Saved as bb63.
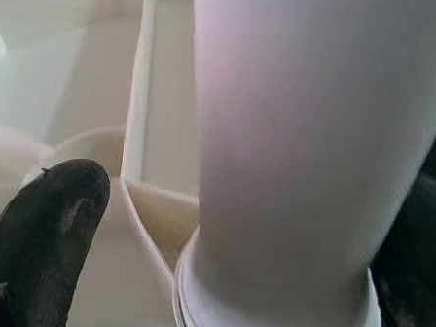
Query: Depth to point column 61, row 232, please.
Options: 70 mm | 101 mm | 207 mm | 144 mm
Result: 70 mm
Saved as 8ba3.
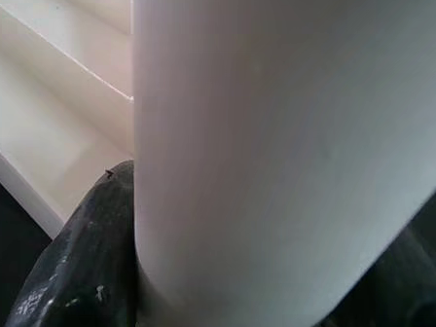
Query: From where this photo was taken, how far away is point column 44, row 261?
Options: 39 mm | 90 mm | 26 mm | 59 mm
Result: 59 mm
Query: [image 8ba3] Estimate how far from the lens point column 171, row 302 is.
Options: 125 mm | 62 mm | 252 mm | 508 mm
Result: 62 mm
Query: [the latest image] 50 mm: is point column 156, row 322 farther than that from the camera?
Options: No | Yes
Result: Yes
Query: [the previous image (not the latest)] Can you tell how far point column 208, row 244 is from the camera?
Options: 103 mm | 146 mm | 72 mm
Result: 72 mm
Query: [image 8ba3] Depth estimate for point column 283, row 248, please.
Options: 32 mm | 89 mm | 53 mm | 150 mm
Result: 53 mm
